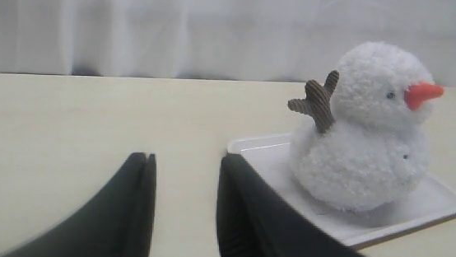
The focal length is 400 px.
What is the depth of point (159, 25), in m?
0.69
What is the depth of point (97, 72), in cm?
69.6
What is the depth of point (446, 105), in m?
0.82
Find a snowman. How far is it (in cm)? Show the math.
Location: (365, 131)
Endpoints: (301, 184), (431, 76)
Apparent span = sqrt((431 - 301)**2 + (184 - 76)**2) = 169 px
Actual span ~ 17.1 cm
Distance from the camera = focal length * actual span / apparent span = 400 * 17.1 / 169 = 40.5 cm
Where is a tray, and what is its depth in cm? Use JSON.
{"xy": [258, 148], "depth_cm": 55.6}
